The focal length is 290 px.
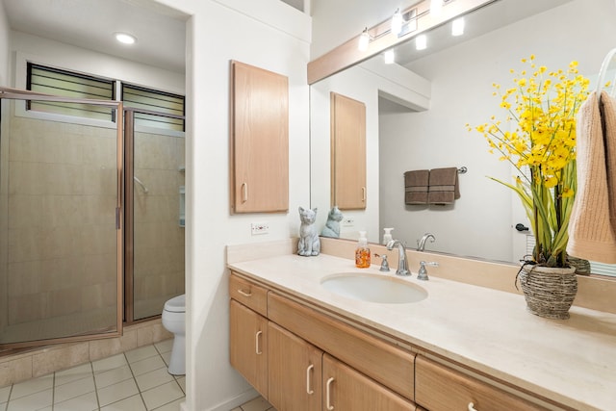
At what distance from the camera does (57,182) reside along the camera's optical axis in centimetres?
231

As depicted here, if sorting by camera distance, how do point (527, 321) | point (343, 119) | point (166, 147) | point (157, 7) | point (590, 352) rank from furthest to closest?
1. point (166, 147)
2. point (343, 119)
3. point (157, 7)
4. point (527, 321)
5. point (590, 352)

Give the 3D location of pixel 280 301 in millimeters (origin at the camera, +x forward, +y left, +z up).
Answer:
(1282, 120, -419)

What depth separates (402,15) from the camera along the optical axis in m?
1.49

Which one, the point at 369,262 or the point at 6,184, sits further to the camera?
the point at 6,184

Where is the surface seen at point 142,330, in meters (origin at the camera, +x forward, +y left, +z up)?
(2.46, 1.38, -1.05)

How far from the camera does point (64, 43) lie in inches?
95.9

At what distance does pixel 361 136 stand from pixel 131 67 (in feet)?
7.66

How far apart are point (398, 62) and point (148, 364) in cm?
264

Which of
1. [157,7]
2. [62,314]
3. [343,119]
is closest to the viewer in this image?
[157,7]

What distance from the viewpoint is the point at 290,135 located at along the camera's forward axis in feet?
6.44

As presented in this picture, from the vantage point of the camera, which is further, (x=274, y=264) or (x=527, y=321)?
(x=274, y=264)

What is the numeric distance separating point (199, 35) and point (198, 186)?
81 centimetres

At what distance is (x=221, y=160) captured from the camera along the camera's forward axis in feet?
5.46

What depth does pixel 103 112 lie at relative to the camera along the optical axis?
2551 millimetres

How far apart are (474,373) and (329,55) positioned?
1.83 metres

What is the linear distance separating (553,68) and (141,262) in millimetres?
3075

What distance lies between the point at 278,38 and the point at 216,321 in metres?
1.79

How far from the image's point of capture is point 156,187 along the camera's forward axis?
278cm

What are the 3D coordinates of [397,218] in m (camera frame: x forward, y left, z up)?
(1.61, -0.49, -0.07)

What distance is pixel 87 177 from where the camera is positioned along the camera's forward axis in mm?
2400

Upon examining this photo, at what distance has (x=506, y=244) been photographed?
3.89 ft

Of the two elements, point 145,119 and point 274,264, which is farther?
point 145,119
